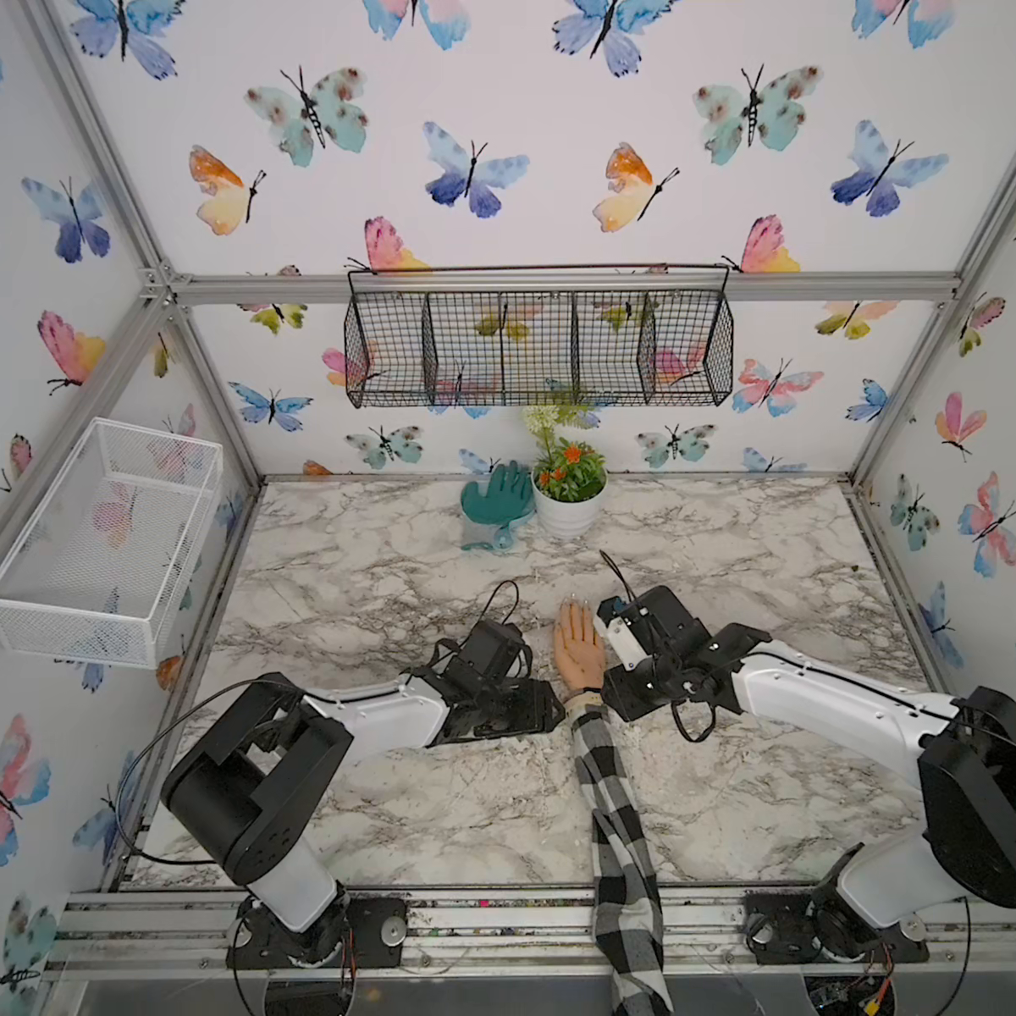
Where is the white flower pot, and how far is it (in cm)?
(563, 520), 109.8 cm
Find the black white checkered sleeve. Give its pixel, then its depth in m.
(626, 916), 0.708 m
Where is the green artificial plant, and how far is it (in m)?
(571, 472), 1.001 m
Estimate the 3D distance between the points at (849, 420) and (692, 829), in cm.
78.5
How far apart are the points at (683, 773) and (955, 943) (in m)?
0.349
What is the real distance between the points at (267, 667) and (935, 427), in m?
1.140
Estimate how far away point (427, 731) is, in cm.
64.4
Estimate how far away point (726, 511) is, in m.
1.183
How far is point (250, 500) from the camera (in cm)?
126.2
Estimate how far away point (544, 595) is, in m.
1.056
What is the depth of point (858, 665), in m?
0.985
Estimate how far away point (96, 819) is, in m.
0.832
